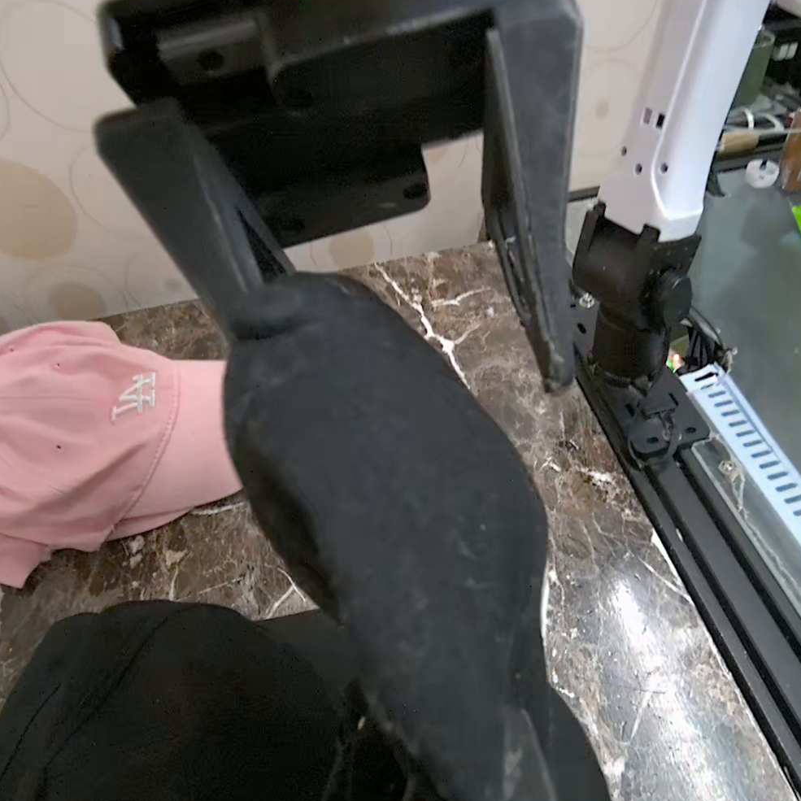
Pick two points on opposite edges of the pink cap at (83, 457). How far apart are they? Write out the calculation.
Physical size: about 17.9 cm
Endpoints: (26, 328), (118, 537)
Size in pixels = sqrt((118 - 26)^2 + (537 - 328)^2) = 228 px
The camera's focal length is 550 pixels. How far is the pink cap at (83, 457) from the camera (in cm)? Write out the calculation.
Depth = focal length * physical size / size in pixels = 550 * 17.9 / 228 = 43.2 cm
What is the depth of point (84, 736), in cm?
24.5
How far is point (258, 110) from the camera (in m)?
0.136
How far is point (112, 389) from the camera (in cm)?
43.2
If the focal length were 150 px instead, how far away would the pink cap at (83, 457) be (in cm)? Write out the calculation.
Depth = focal length * physical size / size in pixels = 150 * 17.9 / 228 = 11.8 cm
